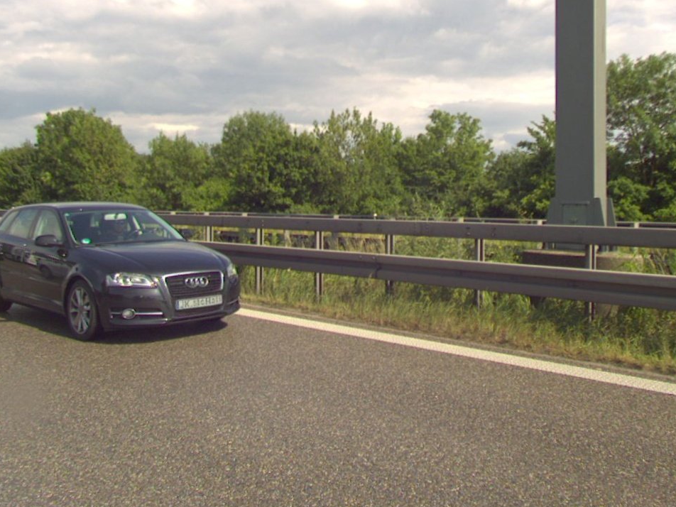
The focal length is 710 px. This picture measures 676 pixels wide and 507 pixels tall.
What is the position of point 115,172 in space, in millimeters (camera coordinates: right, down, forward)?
(-22425, -7989, 70578)

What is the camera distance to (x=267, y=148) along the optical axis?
158 feet

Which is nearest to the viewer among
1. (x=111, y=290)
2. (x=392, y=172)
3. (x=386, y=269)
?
(x=111, y=290)

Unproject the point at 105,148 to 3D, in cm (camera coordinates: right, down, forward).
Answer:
(-2327, -1019, 6989)

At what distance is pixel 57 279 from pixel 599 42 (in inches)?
258

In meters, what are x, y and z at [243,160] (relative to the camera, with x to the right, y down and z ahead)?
(-7.59, -7.29, 56.18)

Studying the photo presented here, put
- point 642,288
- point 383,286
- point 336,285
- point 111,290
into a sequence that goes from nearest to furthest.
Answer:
point 642,288 → point 111,290 → point 383,286 → point 336,285

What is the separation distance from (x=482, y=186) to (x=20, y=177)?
2302 inches

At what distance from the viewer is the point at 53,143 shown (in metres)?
77.1

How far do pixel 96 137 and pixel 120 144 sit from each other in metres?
2.39

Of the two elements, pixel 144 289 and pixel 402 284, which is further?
pixel 402 284

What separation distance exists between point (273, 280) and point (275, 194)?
35.6 metres

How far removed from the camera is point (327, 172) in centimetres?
4588

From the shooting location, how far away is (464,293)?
8.48m

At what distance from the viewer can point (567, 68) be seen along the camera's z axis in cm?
815

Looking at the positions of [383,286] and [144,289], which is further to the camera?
[383,286]

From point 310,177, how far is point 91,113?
3510 cm

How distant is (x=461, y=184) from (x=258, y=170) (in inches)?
552

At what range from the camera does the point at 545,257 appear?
819cm

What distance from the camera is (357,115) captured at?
154 feet

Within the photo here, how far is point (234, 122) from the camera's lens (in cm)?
5799

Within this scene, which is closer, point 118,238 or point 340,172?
point 118,238

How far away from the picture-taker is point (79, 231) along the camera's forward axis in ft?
33.6
